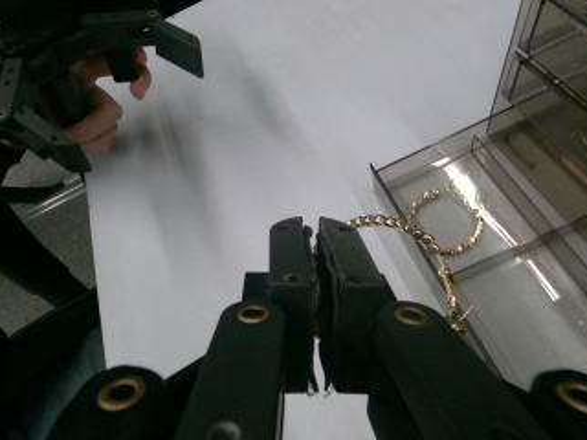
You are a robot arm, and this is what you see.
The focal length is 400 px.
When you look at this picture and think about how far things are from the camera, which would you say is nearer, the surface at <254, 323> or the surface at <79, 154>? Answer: surface at <254, 323>
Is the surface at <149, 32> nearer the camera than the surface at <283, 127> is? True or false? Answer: True
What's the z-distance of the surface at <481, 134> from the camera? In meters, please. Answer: 0.271
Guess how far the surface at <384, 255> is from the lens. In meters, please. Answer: 0.251
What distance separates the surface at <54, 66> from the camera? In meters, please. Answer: 0.241
